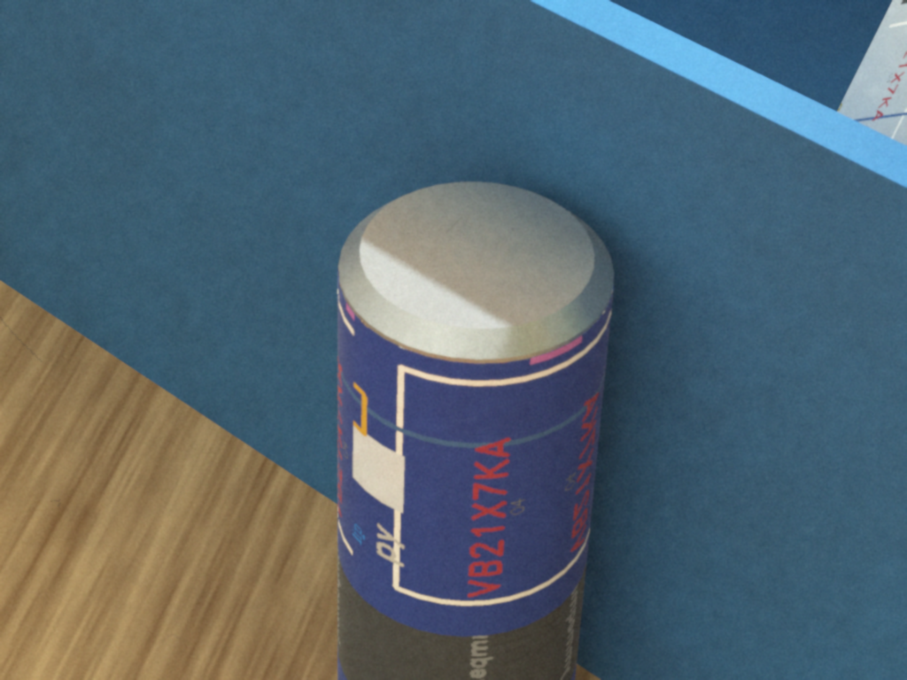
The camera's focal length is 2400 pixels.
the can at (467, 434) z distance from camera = 45.4 cm
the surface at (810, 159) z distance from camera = 43.1 cm
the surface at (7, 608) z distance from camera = 56.6 cm
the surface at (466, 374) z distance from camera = 44.4 cm
